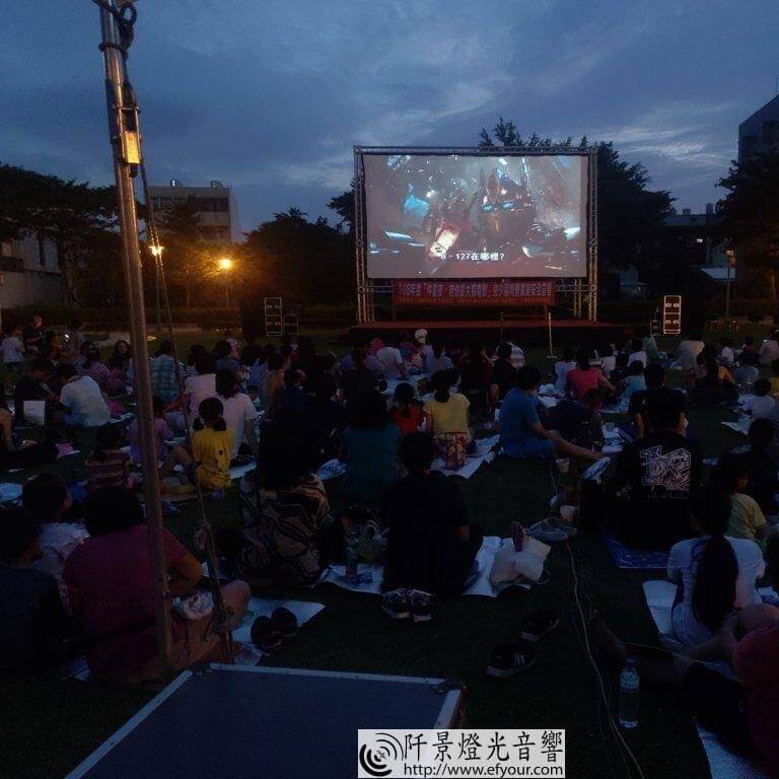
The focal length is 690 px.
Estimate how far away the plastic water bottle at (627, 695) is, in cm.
316.4
